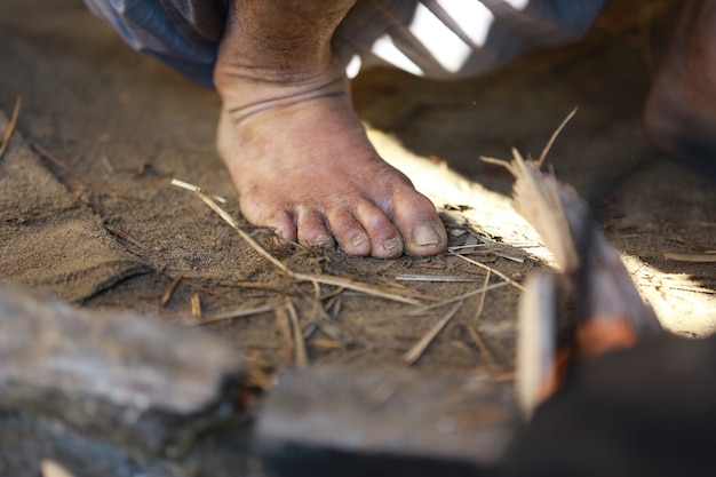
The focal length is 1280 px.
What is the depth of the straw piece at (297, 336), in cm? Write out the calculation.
Edges: (292, 301), (303, 367)
Actual size ≈ 2.6 cm
Size in pixels = √((303 - 292)² + (367 - 301)²) = 67 px
Depth = focal length × actual size / size in pixels = 1280 × 2.6 / 67 = 49.7 cm
